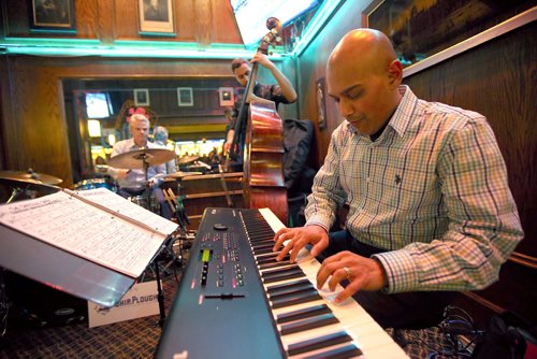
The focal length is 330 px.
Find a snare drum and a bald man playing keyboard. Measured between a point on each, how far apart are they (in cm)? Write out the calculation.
Snare drum: pixel (96, 184), depth ≈ 243.3 cm
Bald man playing keyboard: pixel (404, 195), depth ≈ 91.2 cm
Gap in the image plane ≈ 164.9 cm
Depth gap = 243.3 - 91.2 = 152.1 cm
Distance = √(gap in the image plane² + depth gap²) = √(164.9² + 152.1²) = 224.3 cm
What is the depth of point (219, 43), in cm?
330.8
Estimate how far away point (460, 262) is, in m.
0.69
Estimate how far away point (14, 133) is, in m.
2.94
